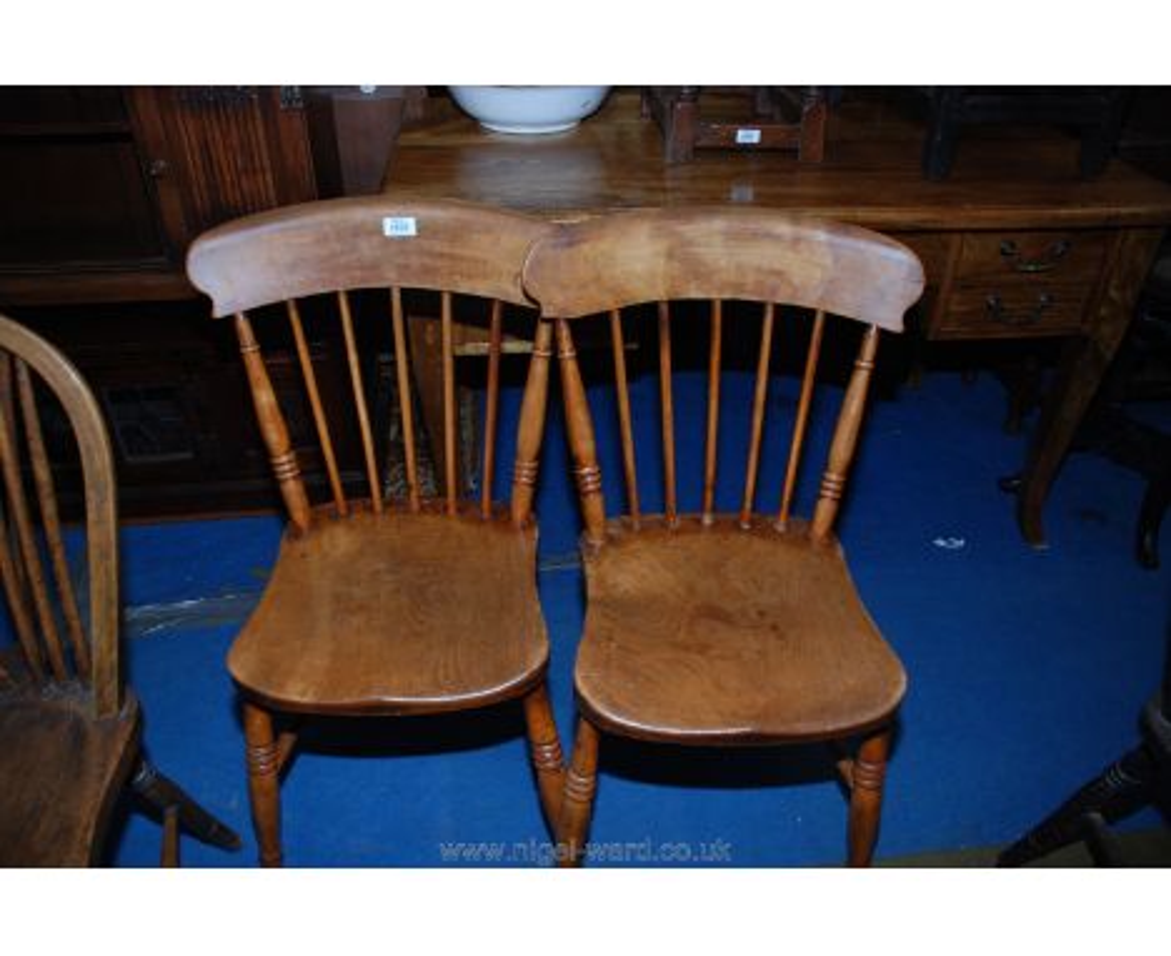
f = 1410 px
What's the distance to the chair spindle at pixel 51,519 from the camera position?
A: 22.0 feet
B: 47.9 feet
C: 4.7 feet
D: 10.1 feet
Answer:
C
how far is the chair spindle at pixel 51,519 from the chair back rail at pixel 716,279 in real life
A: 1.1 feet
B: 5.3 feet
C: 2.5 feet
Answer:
C
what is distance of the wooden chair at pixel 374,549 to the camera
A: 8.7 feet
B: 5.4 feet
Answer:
B
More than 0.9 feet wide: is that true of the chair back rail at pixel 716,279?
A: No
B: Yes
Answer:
B
